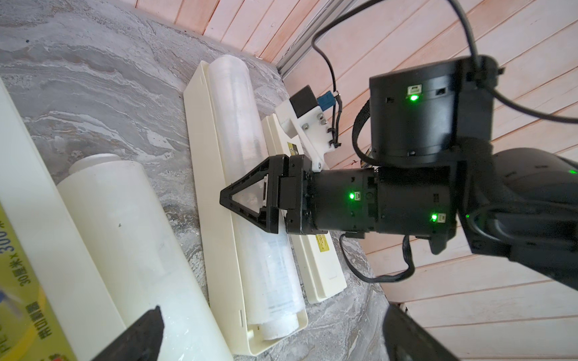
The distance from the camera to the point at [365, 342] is 0.427m.
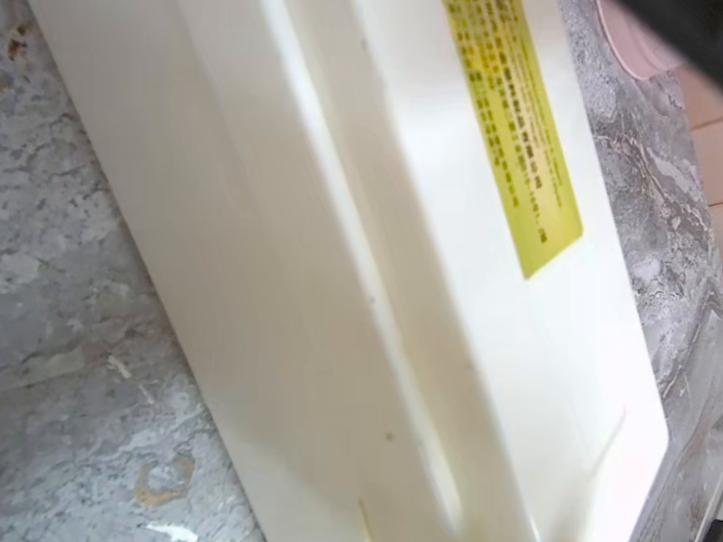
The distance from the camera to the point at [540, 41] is 0.114m.
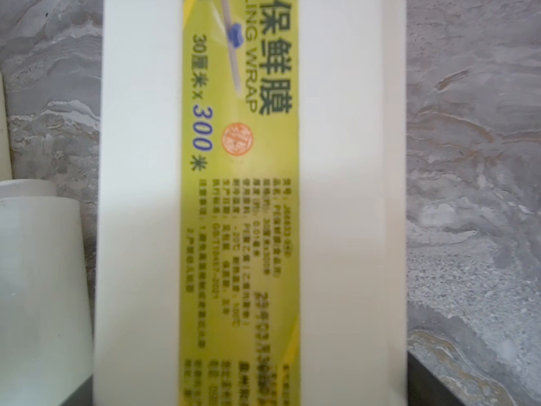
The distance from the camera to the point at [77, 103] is 0.251m.
